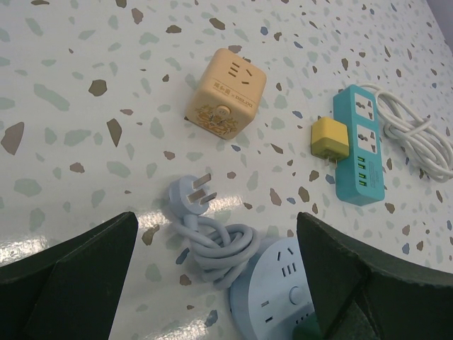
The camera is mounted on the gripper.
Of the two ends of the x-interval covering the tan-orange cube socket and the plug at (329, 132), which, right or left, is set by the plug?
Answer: right
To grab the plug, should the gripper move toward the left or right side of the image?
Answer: right
